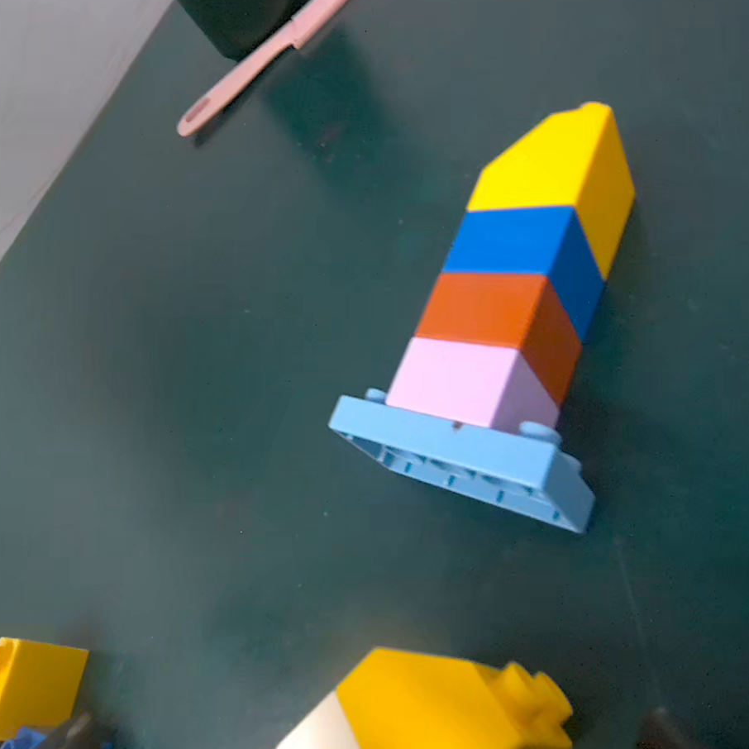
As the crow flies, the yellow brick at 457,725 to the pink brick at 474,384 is 7.1 centimeters.
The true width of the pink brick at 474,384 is 1.9 centimeters.
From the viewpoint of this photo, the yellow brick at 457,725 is 10.2 centimeters away.
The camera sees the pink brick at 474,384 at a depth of 13.6 centimeters.
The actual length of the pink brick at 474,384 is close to 4.0 centimeters.
